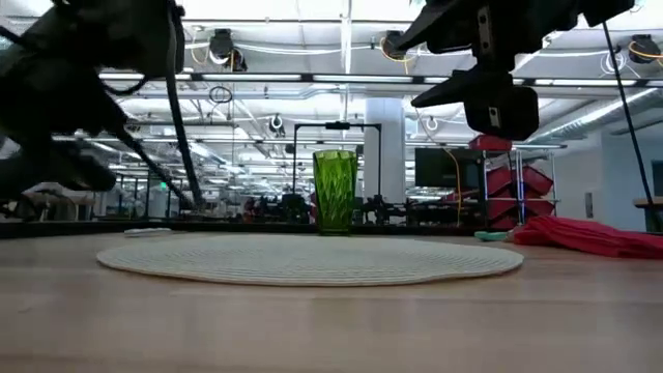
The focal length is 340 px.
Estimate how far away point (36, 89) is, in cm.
23.1
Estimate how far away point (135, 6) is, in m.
0.262
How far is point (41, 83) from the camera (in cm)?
23.4
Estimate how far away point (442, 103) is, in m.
0.258
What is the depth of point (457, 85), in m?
0.263
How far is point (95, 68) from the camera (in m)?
0.312
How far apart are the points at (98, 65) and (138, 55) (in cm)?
6.7
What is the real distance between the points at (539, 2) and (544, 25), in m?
0.020
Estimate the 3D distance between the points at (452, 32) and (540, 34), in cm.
8.0
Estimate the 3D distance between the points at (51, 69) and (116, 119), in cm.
5.0
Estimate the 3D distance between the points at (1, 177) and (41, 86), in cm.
9.1
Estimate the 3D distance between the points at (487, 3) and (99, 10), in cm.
29.6
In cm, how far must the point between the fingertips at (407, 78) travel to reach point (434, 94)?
2.6
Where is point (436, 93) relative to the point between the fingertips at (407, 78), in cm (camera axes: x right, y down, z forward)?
2.4, 0.9, 0.8
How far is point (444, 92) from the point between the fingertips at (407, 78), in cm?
3.1
